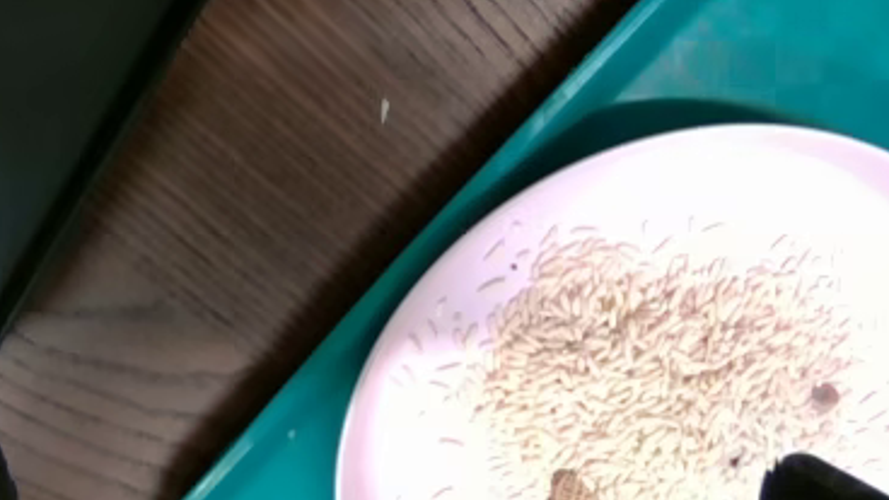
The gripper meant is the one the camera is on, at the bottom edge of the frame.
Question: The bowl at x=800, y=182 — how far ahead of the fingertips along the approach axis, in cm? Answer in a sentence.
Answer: The fingertips would come level with the bowl at x=800, y=182 after a forward move of 10.6 cm.

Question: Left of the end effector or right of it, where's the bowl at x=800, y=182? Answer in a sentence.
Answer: In this image, the bowl at x=800, y=182 sits on the gripper's right.

